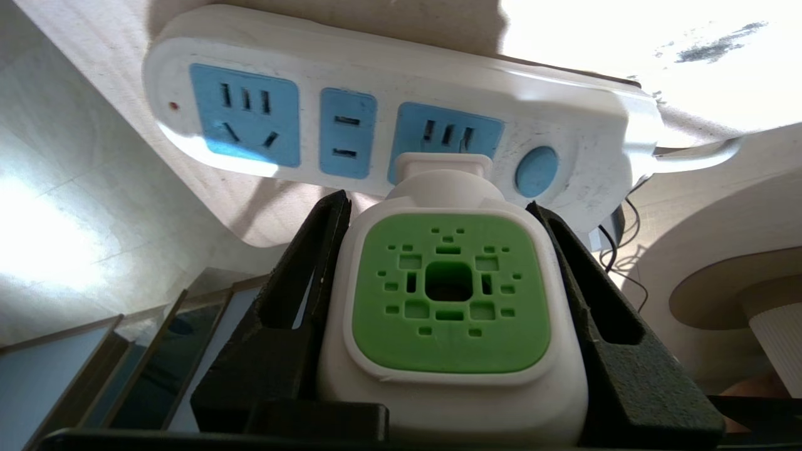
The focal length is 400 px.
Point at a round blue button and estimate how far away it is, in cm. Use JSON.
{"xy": [537, 171], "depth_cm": 15.1}
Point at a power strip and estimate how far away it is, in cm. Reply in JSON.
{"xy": [388, 57], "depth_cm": 13.7}
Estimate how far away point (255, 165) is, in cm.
16.2
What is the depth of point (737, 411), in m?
0.27
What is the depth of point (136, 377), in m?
1.40
